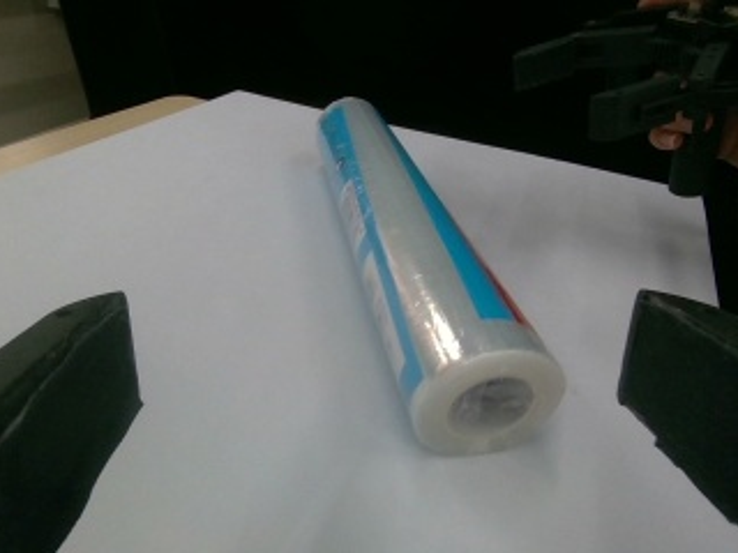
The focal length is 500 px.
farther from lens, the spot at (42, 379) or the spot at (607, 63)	The spot at (607, 63)
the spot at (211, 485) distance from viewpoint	19cm
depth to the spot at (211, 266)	30cm
